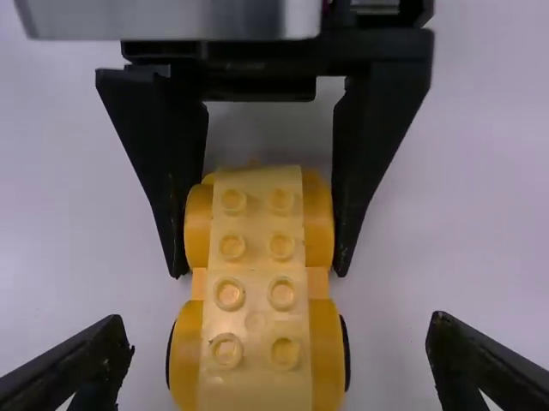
Please verify whether the lens is less than 15 centimetres from the surface at (21, 67). Answer: No
Next: the surface at (459, 195) or the surface at (190, 161), which is closer to the camera? Answer: The surface at (190, 161)
From the camera, how far is the surface at (398, 305)? Answer: 14.1 centimetres
What is the direct line distance between the surface at (21, 67) and the surface at (398, 305)? Answer: 23.9 centimetres
I'm trying to figure out how much farther back the surface at (32, 179) is than the surface at (230, 227). Any idea? Answer: 4.9 centimetres
